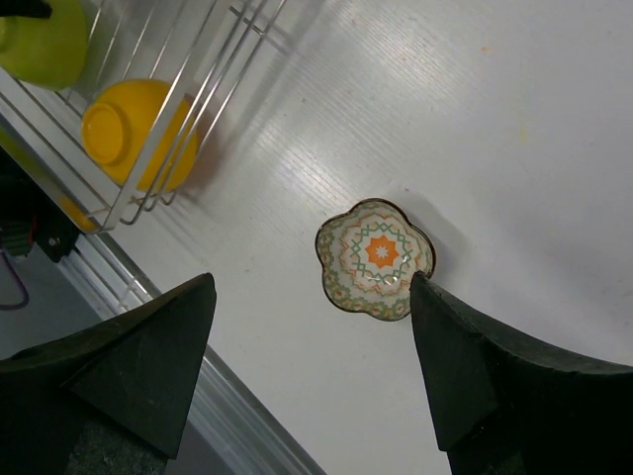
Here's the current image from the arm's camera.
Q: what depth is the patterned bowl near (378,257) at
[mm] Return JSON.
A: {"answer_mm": 344}
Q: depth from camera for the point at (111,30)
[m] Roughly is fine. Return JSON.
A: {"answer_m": 0.42}
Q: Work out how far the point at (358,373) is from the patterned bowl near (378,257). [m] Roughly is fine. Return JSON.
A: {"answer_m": 0.12}
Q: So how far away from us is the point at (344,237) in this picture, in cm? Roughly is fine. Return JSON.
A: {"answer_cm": 35}
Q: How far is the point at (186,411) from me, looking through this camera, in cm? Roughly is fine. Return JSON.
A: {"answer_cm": 12}
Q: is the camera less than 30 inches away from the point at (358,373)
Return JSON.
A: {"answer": true}
